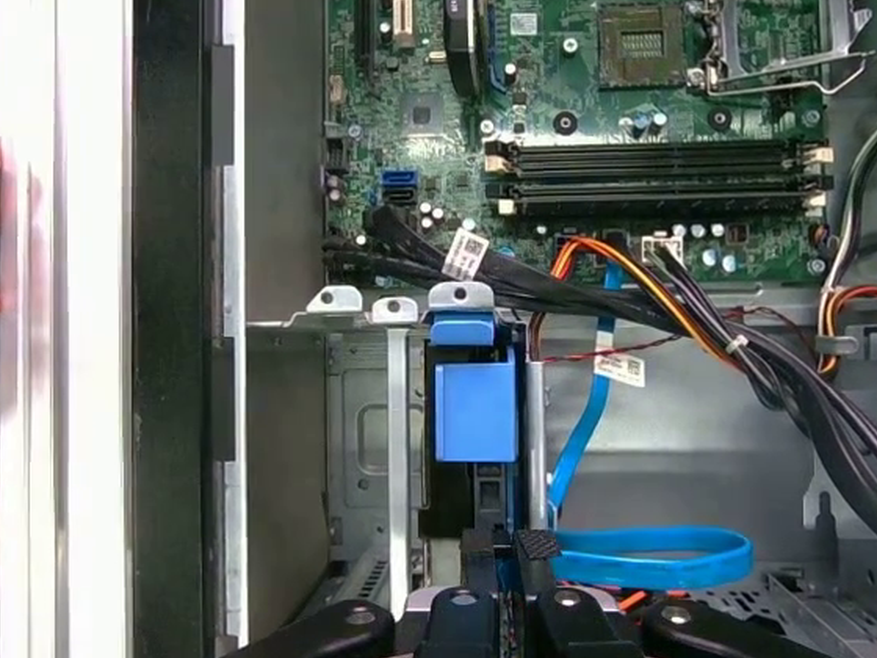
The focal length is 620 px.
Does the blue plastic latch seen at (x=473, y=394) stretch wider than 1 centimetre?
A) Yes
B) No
A
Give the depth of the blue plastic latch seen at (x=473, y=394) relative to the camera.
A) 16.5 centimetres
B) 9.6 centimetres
A
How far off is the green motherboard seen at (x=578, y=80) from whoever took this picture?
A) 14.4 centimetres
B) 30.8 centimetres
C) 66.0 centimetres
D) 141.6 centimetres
B
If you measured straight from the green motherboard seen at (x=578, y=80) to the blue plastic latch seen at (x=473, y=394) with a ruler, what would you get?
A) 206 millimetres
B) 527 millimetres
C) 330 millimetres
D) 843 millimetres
A
